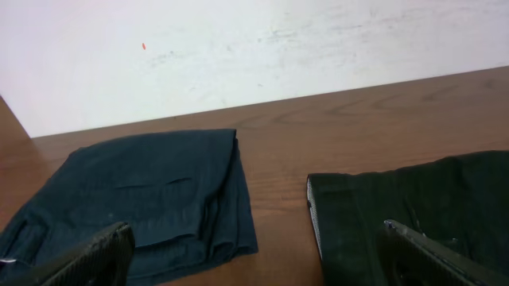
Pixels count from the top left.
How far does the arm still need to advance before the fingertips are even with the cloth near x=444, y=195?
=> 16.1cm.
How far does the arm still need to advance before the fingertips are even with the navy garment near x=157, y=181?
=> 19.4cm.
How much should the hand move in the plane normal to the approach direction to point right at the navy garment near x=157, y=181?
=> Left 12.2cm; down 11.1cm.
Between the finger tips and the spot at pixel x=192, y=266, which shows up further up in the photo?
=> The finger tips.
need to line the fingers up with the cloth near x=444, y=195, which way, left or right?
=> Right.
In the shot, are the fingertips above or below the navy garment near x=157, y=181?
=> Below.
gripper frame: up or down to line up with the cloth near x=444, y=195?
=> Down.
